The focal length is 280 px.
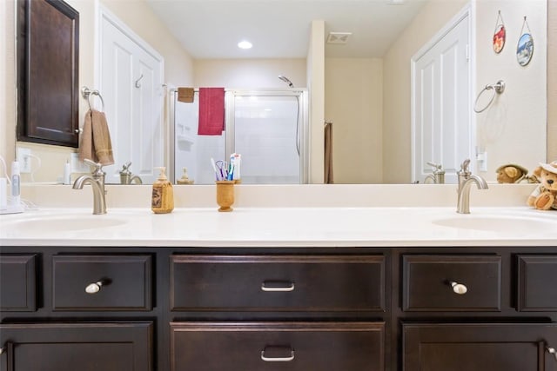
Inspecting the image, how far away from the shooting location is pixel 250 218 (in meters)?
1.05

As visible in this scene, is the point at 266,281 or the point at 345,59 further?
the point at 345,59

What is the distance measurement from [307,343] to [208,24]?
1308mm

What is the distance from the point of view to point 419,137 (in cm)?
129

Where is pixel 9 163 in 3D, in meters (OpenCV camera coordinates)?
(-1.17, -0.09, 1.21)

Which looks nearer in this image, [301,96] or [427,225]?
[427,225]

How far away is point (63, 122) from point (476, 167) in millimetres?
1869

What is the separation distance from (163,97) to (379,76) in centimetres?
97

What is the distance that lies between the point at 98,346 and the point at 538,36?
6.52 ft

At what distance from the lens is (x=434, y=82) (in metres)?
1.28

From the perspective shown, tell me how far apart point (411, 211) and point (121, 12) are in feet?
5.11

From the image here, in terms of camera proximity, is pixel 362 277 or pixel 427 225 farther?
pixel 427 225

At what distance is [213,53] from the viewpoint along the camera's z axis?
4.05ft

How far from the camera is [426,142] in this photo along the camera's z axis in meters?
1.29

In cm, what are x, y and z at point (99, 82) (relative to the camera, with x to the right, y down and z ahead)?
(-80, -46, 125)

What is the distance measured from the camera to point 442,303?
68cm

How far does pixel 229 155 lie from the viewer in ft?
4.09

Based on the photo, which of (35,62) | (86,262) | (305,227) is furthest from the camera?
(35,62)

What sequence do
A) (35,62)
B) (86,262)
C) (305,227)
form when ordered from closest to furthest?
(86,262) < (305,227) < (35,62)

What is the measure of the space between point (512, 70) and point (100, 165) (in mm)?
1858

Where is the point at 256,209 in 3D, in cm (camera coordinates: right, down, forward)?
(-10, 11, 122)

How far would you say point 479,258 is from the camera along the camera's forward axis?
0.68 metres

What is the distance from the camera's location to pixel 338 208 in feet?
4.07
